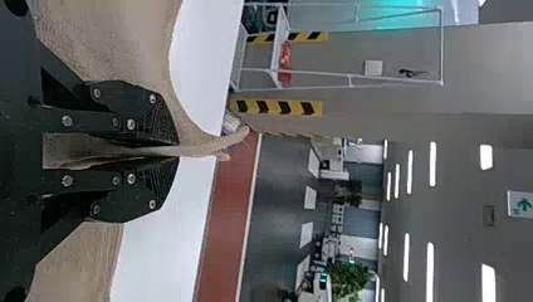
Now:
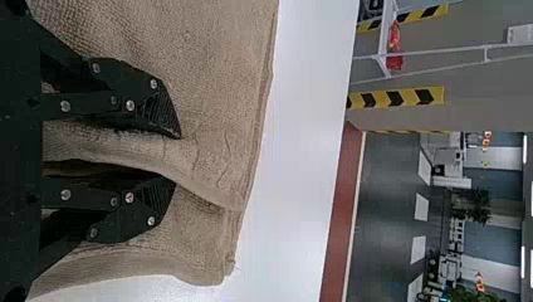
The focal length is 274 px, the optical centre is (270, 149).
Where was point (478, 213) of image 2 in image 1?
[353, 199]
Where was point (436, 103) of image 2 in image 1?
[317, 115]
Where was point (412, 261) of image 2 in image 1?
[301, 245]
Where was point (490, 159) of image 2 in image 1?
[363, 155]
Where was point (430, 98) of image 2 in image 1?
[311, 110]
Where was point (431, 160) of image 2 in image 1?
[320, 156]
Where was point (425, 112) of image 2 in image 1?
[309, 121]
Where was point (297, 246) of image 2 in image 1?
[170, 266]
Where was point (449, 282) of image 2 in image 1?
[329, 259]
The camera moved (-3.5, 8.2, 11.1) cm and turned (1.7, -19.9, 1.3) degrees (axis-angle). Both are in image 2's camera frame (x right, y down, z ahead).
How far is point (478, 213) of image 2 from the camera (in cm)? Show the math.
In image 1: (353, 199)
Lens distortion: small
Without the rotation = (353, 199) rotated by (-1.7, 19.9, -1.3) degrees = (477, 215)
Parallax in y = 215 - 213 = 2 px, too small to triangulate
Depth by eye ≈ 1064.2 cm
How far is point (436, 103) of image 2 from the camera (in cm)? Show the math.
In image 1: (317, 115)
Lens distortion: small
Without the rotation = (317, 115) rotated by (-1.7, 19.9, -1.3) degrees = (425, 117)
Parallax in y = 117 - 103 = 14 px
Pixels from centre = 117 - 149 = -32 px
Depth = (focal length × move down - pixels from centre × move ahead) / parallax = (274 × 8.2 - (-32) × 11.1) / 14 = (2246.8 - (-355.2)) / 14 = 2602 / 14 = 185.9 cm
